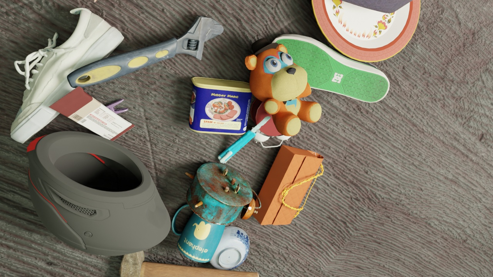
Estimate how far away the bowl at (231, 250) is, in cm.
80.7
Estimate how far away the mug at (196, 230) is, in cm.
74.8
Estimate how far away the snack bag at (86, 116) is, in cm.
59.8
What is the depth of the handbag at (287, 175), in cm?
76.9
